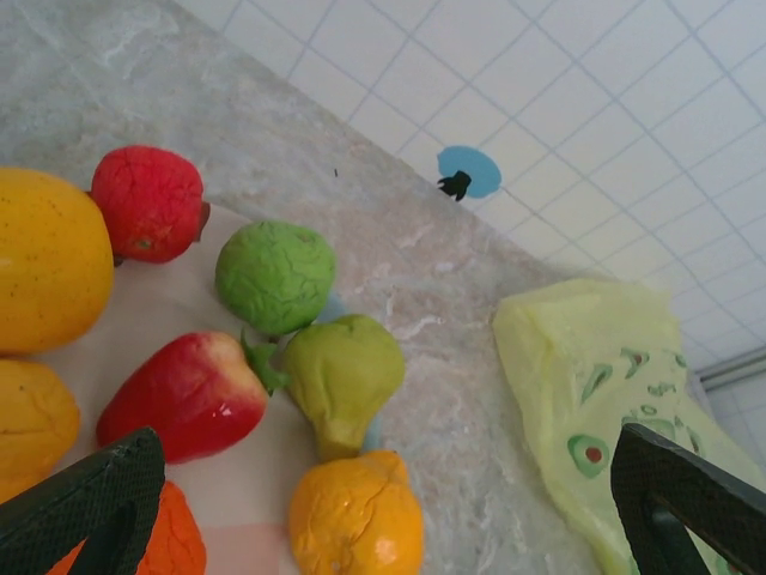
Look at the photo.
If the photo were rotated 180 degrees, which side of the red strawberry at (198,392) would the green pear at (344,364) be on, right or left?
left
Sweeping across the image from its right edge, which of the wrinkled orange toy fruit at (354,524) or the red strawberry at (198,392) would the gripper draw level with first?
the wrinkled orange toy fruit
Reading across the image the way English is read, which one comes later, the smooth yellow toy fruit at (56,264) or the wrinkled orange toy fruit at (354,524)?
the wrinkled orange toy fruit
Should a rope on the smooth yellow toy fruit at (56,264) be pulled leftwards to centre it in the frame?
no
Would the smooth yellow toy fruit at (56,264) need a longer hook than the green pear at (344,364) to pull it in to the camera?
no
